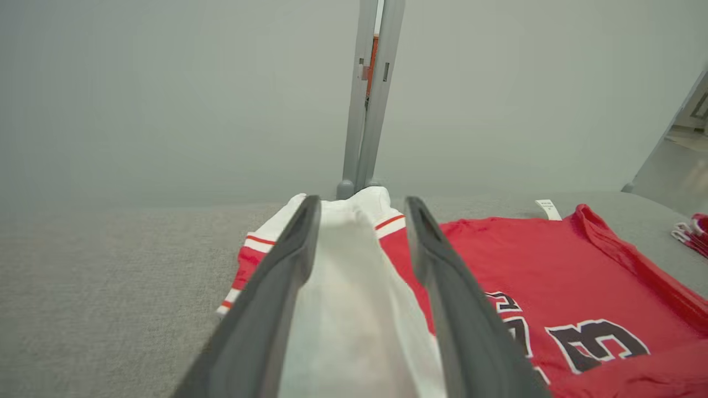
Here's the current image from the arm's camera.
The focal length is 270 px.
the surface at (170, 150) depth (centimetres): 50.6
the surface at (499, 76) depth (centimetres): 58.9
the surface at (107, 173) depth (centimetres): 49.9
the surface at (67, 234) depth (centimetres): 22.5
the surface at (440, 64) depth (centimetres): 54.4
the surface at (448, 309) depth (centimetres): 6.6
